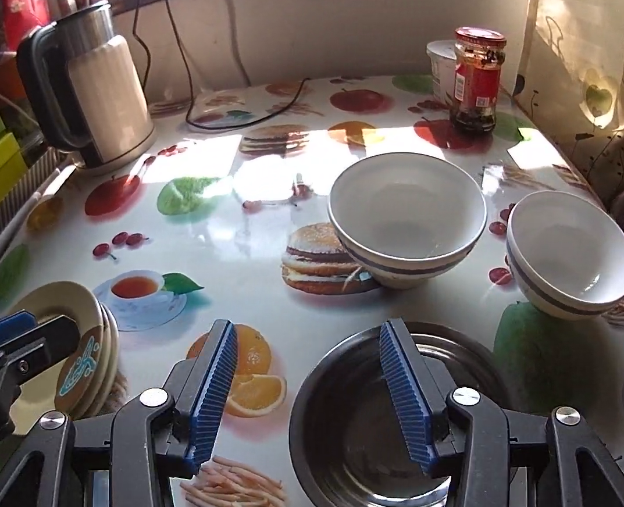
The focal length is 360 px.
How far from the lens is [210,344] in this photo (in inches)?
4.07

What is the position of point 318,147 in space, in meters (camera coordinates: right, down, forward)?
(0.008, -0.127, 0.417)

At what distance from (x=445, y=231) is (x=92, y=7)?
48.9cm

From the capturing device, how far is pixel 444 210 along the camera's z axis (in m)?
0.26

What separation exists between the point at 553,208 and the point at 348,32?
0.49m

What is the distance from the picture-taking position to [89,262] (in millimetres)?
324

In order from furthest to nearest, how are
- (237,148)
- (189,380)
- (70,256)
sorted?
(237,148)
(70,256)
(189,380)

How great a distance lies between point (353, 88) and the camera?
0.54 meters

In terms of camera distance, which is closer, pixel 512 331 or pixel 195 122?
pixel 512 331

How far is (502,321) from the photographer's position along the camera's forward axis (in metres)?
0.24

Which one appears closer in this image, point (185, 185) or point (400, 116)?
point (185, 185)

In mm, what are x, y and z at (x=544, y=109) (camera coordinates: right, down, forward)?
(391, -235, 469)

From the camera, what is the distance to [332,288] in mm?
279

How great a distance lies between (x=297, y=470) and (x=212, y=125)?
1.563 ft

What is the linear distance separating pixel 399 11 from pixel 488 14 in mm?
172

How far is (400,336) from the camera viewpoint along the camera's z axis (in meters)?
0.11

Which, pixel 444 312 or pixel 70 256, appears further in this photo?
pixel 70 256

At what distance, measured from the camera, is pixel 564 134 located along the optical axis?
1.516ft

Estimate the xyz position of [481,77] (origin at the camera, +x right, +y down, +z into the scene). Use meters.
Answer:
(0.202, -0.205, 0.351)

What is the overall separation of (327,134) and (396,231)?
0.21m

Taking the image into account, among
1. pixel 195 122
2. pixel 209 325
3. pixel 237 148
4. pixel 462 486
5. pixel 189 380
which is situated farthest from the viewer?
pixel 195 122

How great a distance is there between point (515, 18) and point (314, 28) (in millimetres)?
387

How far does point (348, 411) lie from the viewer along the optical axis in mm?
201
